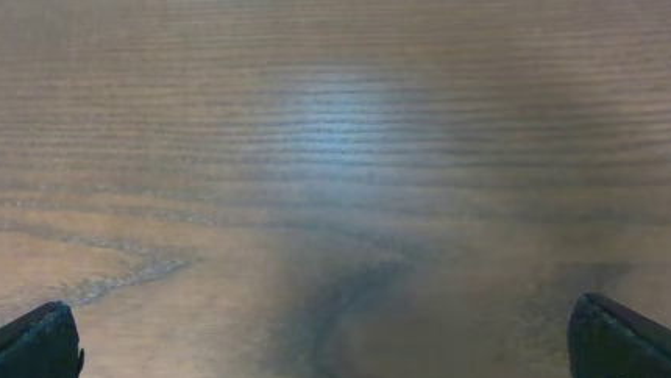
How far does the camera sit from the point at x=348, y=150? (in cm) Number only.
21.1

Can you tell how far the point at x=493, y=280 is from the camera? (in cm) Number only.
18.7

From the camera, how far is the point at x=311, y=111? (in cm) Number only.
21.9

